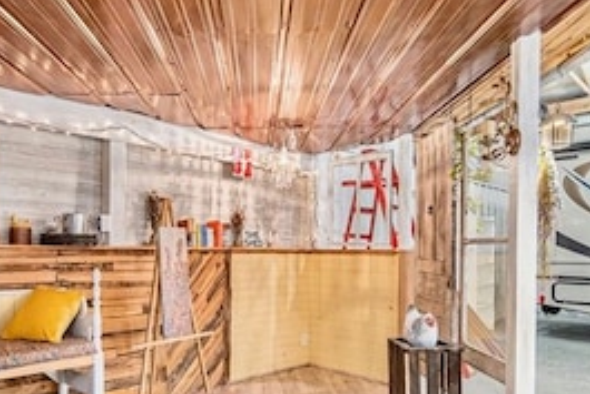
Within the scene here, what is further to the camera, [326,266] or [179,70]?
[326,266]

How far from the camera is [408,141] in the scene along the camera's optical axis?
18.3 feet

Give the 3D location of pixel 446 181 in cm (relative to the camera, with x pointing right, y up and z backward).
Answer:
(108, 8, -425)

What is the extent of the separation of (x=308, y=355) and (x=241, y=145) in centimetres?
231

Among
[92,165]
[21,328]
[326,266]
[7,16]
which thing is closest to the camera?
[7,16]

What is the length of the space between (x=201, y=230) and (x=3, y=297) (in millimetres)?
2049

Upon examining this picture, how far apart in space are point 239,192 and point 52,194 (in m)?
2.10

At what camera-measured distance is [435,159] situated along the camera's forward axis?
4675mm

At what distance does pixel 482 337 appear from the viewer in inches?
150

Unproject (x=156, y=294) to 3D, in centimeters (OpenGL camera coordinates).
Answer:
(-103, -73, -378)

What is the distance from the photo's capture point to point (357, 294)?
17.5 ft

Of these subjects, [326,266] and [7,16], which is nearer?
[7,16]

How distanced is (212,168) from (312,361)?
2288 millimetres

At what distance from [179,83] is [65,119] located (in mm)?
1019

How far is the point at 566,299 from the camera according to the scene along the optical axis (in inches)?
299

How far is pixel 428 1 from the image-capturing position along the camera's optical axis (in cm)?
277

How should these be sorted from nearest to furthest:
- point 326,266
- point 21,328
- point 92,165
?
point 21,328, point 92,165, point 326,266

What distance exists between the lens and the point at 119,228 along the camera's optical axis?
14.6 feet

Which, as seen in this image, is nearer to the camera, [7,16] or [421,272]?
[7,16]

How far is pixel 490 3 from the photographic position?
9.14ft

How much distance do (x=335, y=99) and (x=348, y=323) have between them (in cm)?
230

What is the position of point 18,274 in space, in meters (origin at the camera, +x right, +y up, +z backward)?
(-1.99, -0.57, -3.58)

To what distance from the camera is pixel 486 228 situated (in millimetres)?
4173
